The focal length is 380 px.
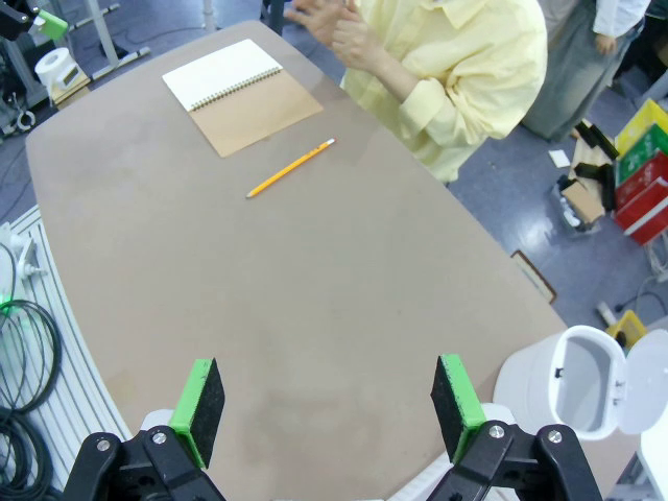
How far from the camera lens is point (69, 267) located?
1.584 ft

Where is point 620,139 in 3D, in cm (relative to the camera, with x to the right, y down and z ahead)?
(197.9, -83.9, 198.6)

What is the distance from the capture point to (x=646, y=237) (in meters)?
1.687

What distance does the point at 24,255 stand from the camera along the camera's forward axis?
585 millimetres

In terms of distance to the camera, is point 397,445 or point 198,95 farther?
point 198,95

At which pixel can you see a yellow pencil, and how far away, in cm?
(289, 168), 58.1 cm

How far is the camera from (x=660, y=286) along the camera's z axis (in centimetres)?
165.6

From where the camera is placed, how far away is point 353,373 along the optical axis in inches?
18.40

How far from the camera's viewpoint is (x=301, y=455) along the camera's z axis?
41.9cm

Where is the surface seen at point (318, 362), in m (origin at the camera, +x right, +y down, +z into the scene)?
(-0.019, 0.129, 0.469)

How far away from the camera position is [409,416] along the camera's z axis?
450 millimetres

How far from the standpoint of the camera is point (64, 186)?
540 millimetres

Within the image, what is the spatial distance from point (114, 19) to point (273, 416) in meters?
3.243

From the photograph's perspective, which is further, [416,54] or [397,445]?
[416,54]

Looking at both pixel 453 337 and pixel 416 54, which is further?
pixel 416 54

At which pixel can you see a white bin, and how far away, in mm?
[579, 381], 430 mm

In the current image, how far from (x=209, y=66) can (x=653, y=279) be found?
2426 millimetres

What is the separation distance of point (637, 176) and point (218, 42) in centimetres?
215.7

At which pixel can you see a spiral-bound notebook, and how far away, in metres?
[246, 95], 0.647 metres
